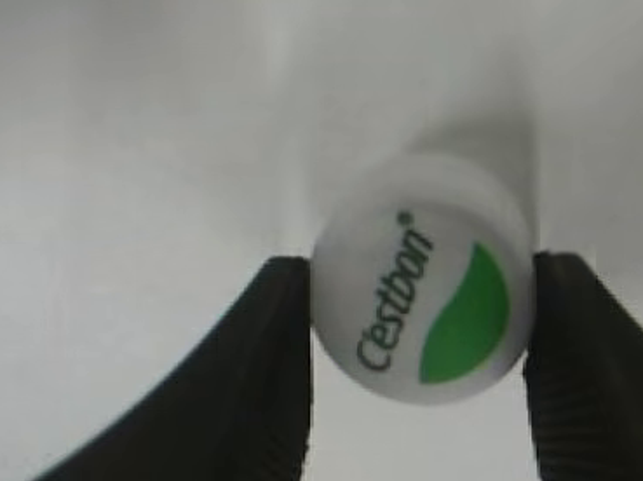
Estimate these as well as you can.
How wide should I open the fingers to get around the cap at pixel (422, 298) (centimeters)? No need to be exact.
3 cm

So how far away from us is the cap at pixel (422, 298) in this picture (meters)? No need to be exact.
About 0.11 m from the camera.

